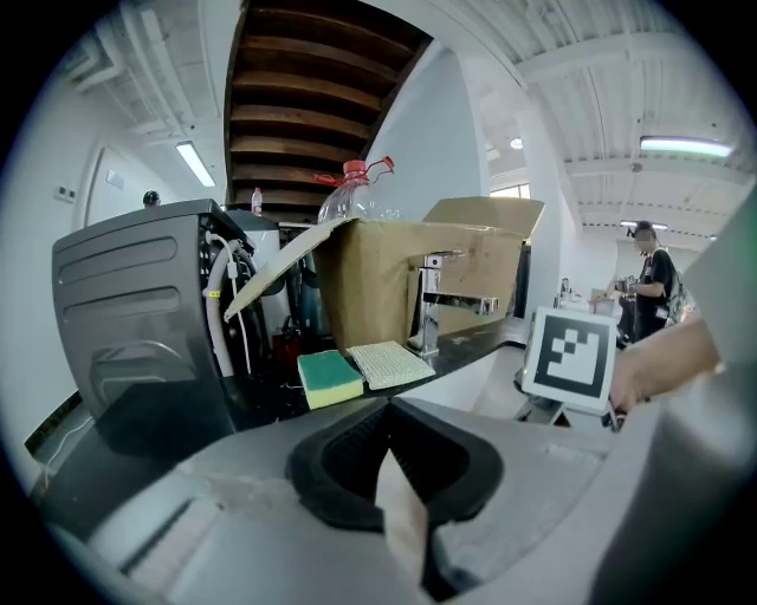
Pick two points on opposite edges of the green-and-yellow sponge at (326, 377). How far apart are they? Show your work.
Real size ≈ 6.1 cm
Edges: (302, 384), (355, 370)
Size in the image = √((355 − 302)² + (384 − 370)²) = 55 px
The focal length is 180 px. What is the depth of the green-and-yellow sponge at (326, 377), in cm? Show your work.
Depth = focal length × real size ÷ size in the image = 180 × 6.1 ÷ 55 = 20.0 cm
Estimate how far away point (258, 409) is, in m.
0.154
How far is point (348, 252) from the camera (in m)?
0.303
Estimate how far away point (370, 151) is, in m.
1.364
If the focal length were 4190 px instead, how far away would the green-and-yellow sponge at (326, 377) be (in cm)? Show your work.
Depth = focal length × real size ÷ size in the image = 4190 × 6.1 ÷ 55 = 464.7 cm
